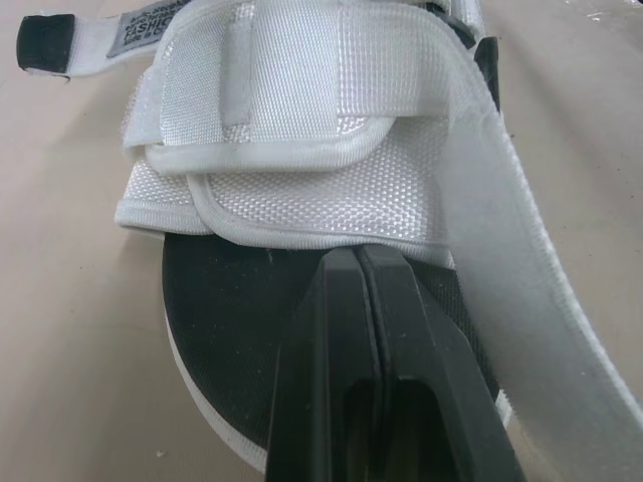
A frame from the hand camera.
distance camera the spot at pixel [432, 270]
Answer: Approximately 0.099m.
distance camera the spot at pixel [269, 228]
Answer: Approximately 0.097m.
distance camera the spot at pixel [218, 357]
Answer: Approximately 0.091m.
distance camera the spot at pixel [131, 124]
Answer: Approximately 0.109m.
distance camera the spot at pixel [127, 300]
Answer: Approximately 0.121m.
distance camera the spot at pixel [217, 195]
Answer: Approximately 0.102m.
